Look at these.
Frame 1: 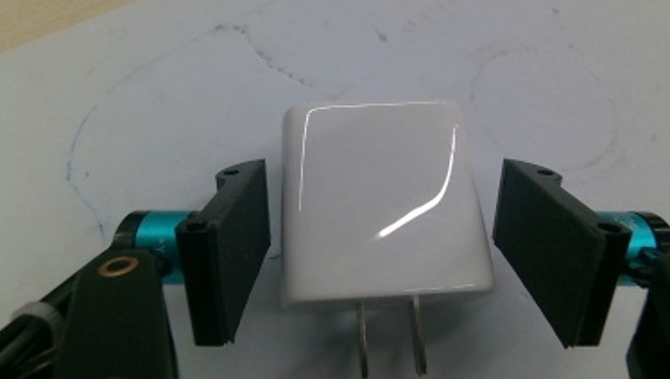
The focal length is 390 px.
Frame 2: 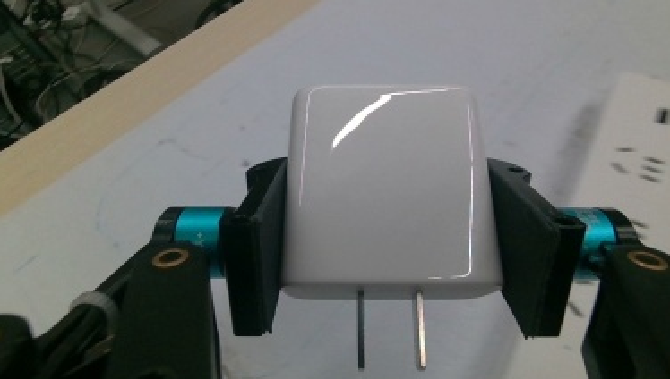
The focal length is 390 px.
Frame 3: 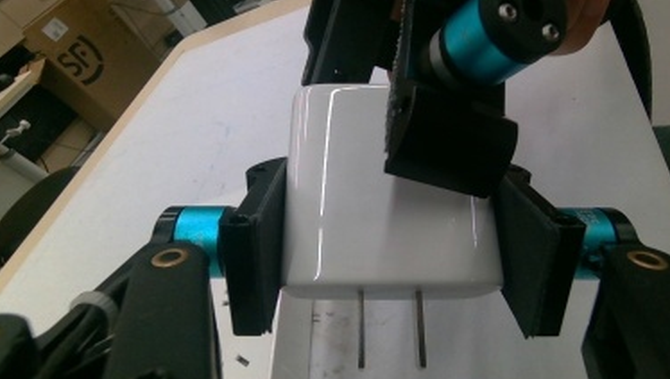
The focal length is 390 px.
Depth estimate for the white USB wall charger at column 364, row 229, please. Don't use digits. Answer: eighty-six millimetres
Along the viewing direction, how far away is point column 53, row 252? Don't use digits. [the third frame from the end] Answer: one hundred nine millimetres
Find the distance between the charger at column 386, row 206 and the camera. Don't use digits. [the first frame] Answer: eighty-two millimetres
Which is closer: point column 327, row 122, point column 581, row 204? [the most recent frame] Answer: point column 327, row 122
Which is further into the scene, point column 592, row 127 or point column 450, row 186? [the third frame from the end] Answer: point column 592, row 127
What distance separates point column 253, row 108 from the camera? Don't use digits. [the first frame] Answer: one hundred twenty-eight millimetres
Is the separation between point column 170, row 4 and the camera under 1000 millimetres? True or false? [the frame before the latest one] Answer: false
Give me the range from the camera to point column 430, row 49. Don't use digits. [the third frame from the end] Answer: one hundred thirty-eight millimetres
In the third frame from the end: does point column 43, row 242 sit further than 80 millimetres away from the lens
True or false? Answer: true
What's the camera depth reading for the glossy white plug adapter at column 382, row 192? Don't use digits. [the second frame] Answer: ninety millimetres
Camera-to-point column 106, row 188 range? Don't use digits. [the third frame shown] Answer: four hundred six millimetres
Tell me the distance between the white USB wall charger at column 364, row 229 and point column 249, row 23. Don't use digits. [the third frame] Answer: five hundred seventeen millimetres
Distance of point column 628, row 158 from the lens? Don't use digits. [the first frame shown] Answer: one hundred twenty-one millimetres
